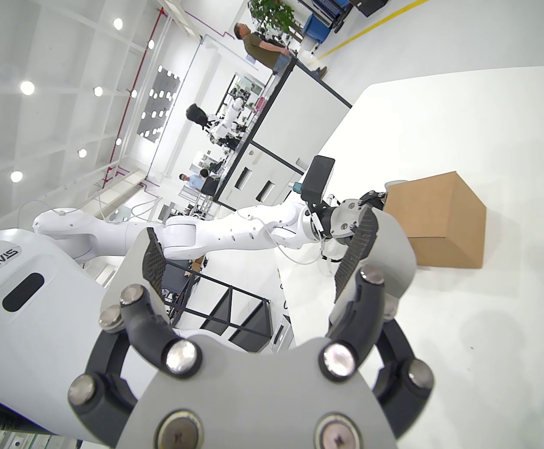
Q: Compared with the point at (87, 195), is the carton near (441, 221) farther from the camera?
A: no
